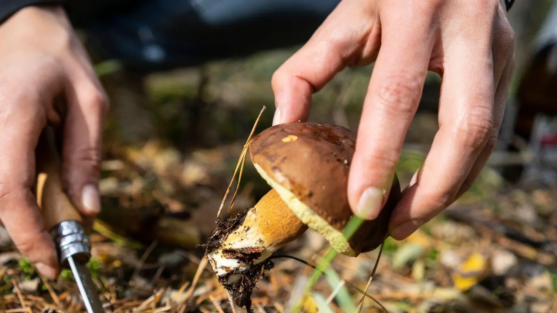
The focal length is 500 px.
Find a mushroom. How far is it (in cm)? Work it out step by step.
Location: (295, 203)
Edge pixels: (219, 281), (355, 136)
Size in the image = √((355 - 219)² + (281 - 136)²) = 199 px
Physical size ≈ 9.0 cm
Distance = focal length · physical size / size in the image = 500 · 9.0 / 199 = 22.6 cm
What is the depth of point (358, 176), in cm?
21.4
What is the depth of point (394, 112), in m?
0.220
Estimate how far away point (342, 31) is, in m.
0.267
